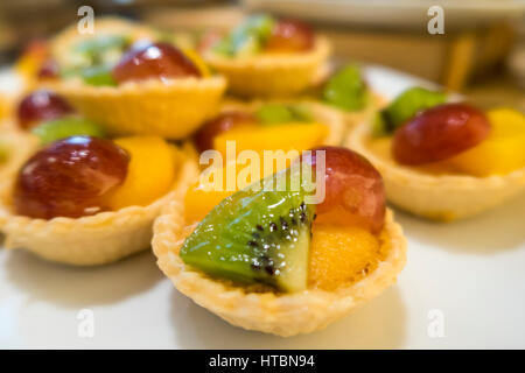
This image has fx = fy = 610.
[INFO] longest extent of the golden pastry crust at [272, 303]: 0.05 meters.
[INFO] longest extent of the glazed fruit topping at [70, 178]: 0.03 meters.
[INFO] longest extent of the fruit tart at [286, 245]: 0.05 meters.
